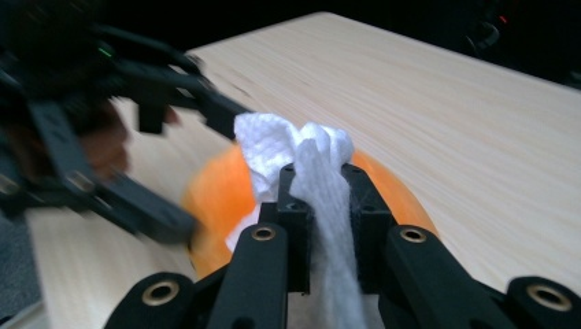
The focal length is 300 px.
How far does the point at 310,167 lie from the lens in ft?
0.277

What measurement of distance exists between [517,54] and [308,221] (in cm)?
198.0

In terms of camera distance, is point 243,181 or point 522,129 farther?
point 522,129

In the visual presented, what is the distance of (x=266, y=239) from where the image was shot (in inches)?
2.64

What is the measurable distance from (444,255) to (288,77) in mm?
412

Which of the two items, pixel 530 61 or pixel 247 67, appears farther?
pixel 530 61

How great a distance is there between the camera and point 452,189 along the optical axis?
0.896 feet

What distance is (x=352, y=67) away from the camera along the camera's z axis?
46.1 cm

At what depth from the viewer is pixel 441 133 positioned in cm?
33.5

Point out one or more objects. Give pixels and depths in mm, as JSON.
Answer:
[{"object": "crumpled white paper towel", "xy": [308, 170], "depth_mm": 84}]

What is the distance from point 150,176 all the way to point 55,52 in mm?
170

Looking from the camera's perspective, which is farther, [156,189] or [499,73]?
[499,73]

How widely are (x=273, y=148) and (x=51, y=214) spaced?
0.258 meters

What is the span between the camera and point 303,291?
3.03 inches

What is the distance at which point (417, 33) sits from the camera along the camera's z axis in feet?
4.950

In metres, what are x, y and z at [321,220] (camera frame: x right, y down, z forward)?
(0.008, 0.015, 0.079)

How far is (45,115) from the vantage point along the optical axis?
0.125 m

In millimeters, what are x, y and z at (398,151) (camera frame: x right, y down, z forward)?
(114, -14, 314)
